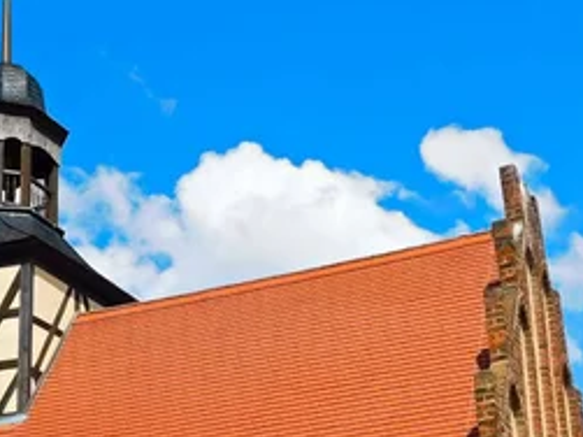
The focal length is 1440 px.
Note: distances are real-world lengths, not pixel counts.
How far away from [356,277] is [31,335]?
6.27 m

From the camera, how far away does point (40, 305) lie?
2758 cm

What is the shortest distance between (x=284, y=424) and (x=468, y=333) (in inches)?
128

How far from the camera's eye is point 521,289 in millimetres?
23395

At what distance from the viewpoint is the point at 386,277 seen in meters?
25.4

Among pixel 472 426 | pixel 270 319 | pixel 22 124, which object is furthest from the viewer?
pixel 22 124

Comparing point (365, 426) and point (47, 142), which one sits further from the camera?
point (47, 142)

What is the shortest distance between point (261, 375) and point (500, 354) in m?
4.71

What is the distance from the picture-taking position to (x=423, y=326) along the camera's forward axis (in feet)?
78.0

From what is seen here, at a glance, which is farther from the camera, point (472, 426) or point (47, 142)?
point (47, 142)

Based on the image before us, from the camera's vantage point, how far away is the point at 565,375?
84.0 feet

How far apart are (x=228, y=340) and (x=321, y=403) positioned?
3.21 metres

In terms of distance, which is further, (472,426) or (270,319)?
(270,319)

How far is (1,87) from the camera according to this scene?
101 ft

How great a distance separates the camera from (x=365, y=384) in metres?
23.0

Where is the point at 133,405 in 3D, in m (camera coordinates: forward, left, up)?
(24.95, 2.76, -3.27)

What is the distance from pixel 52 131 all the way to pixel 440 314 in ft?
36.2

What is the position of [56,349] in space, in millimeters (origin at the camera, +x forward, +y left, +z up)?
(27542, 4534, -2531)

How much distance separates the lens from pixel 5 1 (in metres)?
33.8

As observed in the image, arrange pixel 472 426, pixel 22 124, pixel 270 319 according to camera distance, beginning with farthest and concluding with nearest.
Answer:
pixel 22 124, pixel 270 319, pixel 472 426

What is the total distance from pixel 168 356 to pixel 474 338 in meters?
5.87

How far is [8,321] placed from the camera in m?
27.2

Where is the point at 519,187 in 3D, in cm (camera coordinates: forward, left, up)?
(2464, -379, 50)
